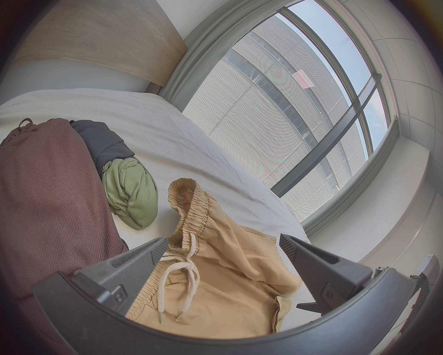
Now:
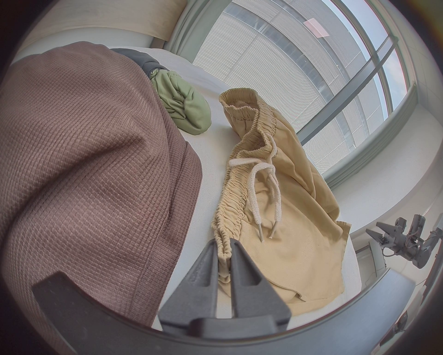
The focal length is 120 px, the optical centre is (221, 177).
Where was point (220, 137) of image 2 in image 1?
[164, 227]
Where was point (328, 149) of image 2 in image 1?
[313, 192]
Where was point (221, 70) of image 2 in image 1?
[209, 118]
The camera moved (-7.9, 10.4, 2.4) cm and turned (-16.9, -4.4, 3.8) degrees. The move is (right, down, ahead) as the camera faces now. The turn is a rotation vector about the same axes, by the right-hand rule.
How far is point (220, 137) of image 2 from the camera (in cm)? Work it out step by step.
Same point in image 1: (164, 227)
Lens distortion: too large to triangulate
Estimated depth ≈ 19.8 cm
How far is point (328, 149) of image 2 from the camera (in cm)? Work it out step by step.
Same point in image 1: (313, 192)
Lens distortion: too large to triangulate
Estimated depth ≈ 121.9 cm
